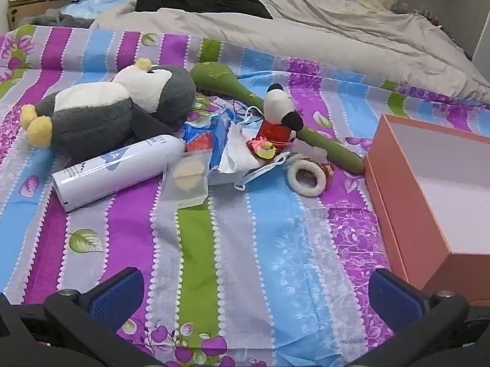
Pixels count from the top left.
**Question:** Is the gripper opening of 70 mm too narrow to fit around the white bottle? Answer yes or no.
**Answer:** No

**Question:** The long green plush doesn't move. Which way, right or left, does the white bottle need to travel in the image to reach it?
**Answer:** Right

**Question:** To put the empty orange box at <476, 197> where the white bottle is, should it go right or left in the photo?
**Answer:** Left

